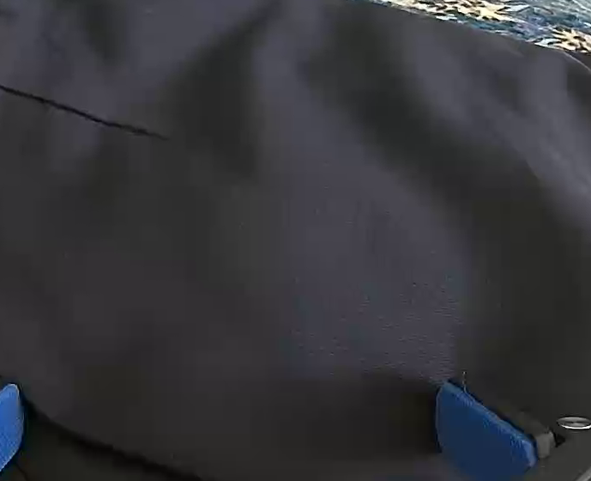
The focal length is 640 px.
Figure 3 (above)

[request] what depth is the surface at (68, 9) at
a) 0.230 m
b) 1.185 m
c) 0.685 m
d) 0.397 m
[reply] a
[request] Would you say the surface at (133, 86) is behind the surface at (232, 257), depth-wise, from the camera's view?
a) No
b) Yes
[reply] b
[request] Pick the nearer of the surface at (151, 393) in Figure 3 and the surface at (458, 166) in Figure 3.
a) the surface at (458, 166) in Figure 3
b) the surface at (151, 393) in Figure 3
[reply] b
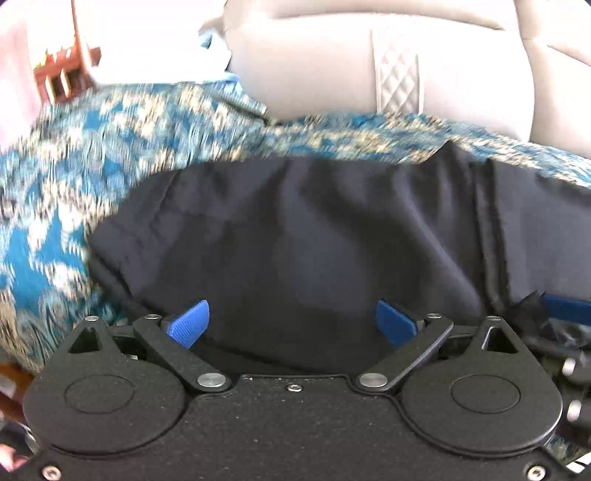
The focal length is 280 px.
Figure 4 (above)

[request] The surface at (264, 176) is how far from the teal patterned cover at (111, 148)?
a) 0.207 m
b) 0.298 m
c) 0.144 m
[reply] a
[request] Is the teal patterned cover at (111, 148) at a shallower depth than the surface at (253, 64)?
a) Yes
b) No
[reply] a
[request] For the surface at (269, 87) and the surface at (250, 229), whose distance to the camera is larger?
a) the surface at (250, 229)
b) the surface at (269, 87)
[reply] b
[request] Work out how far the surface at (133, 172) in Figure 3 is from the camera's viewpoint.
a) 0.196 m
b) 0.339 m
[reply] a
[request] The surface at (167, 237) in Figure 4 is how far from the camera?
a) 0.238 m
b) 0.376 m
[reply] a
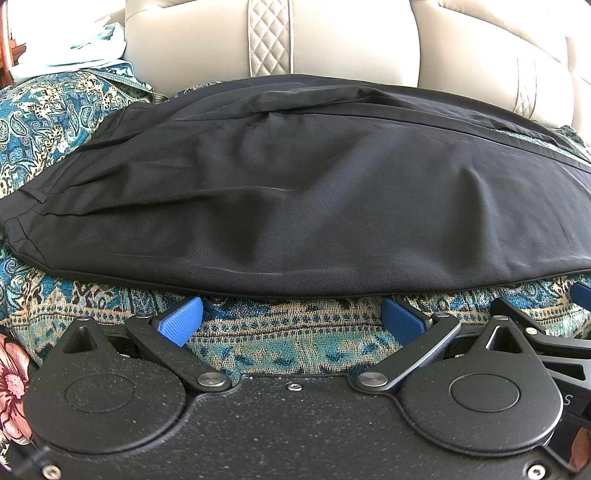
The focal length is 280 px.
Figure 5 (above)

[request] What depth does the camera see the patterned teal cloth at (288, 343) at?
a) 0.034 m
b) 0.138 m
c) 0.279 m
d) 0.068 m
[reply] b
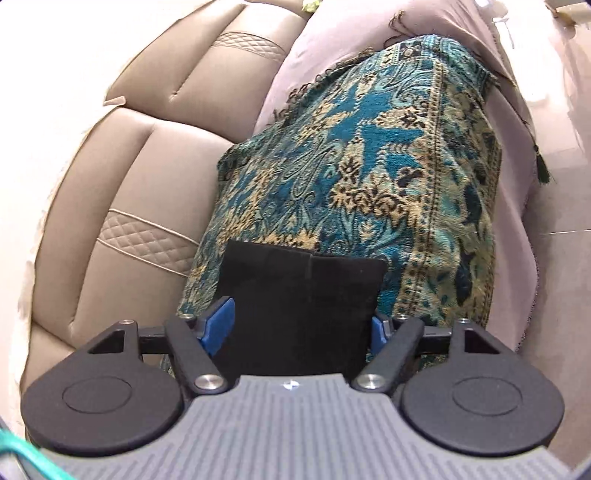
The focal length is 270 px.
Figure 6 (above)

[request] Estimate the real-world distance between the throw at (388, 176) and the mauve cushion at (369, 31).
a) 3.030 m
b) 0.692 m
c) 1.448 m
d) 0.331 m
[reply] d
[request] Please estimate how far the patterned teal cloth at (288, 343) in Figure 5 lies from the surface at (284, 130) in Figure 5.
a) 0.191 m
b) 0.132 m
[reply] a
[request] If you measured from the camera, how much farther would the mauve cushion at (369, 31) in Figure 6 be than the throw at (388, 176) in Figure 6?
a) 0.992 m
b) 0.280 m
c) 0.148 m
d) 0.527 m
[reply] c
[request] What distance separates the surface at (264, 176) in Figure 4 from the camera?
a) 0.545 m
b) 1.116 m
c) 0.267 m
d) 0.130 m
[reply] c
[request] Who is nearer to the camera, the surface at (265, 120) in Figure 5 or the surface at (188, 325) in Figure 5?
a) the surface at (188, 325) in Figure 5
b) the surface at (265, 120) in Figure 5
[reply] a
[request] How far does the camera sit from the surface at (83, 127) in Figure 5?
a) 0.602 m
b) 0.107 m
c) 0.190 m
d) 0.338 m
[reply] d
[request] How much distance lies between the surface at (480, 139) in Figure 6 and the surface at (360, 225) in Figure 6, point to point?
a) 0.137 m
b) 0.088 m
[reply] a
